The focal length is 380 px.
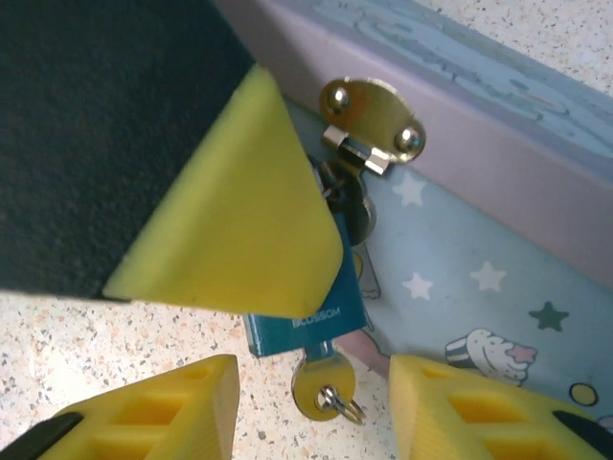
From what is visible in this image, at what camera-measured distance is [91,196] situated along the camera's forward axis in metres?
0.039

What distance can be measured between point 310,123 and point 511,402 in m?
0.069

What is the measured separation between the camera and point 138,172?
0.042 meters

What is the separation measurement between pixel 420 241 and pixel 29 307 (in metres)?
0.201

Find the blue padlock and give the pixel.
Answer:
(305, 321)

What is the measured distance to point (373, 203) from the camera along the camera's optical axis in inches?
3.26

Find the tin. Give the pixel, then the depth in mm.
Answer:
(498, 240), 74 mm

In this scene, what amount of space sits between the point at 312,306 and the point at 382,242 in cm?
2.5

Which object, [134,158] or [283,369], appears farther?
[283,369]

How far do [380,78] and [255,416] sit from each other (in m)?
0.158

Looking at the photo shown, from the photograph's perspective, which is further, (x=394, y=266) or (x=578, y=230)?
(x=394, y=266)

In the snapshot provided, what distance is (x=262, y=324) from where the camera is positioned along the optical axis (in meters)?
0.068

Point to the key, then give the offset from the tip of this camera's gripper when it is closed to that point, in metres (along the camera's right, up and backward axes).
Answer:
(322, 391), offset (0.002, 0.002, 0.016)

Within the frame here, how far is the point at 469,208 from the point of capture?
7.5cm

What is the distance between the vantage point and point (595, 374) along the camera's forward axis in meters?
0.073

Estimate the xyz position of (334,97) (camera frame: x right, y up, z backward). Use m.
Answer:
(0.005, 0.028, -0.075)

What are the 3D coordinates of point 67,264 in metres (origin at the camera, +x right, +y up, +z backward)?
(-0.025, -0.003, -0.038)

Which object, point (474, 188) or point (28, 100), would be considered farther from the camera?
point (474, 188)

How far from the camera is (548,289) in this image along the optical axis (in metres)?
0.072

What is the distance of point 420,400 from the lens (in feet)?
0.226
